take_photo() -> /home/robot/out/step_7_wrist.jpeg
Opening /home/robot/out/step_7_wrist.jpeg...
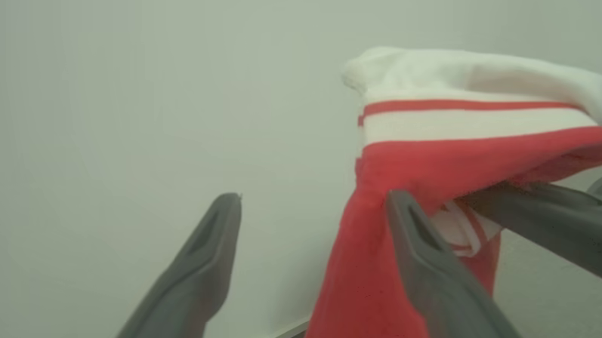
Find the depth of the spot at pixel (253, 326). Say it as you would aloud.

Seventy-seven centimetres

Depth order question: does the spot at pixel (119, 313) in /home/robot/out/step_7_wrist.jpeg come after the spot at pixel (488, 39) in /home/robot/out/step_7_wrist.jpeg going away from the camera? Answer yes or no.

No

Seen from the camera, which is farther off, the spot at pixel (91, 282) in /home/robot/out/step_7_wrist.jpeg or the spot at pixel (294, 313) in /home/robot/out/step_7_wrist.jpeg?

The spot at pixel (294, 313) in /home/robot/out/step_7_wrist.jpeg

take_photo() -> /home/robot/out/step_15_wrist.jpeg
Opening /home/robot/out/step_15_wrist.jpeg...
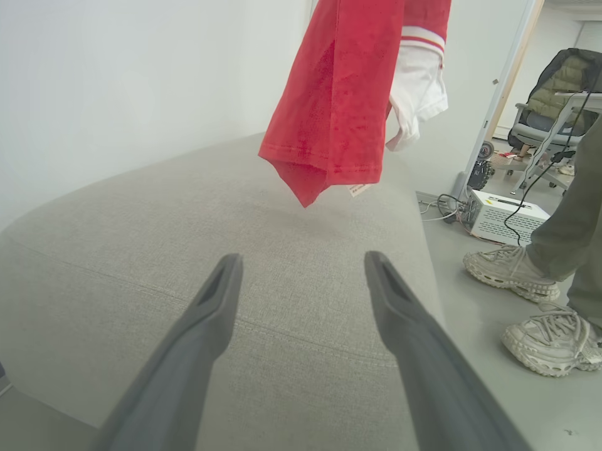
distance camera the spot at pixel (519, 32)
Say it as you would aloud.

One hundred twenty centimetres

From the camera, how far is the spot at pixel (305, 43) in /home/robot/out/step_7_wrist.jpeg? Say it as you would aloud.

Sixty-three centimetres

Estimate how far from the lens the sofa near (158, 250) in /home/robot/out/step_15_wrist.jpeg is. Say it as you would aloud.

Thirty-three centimetres

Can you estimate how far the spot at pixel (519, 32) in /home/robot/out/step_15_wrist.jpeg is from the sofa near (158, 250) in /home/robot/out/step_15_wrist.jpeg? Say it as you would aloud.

One hundred fifty-nine centimetres

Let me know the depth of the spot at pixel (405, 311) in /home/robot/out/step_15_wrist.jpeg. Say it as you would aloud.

Eight centimetres

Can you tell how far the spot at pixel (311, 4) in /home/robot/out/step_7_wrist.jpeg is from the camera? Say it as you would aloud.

Sixty-one centimetres

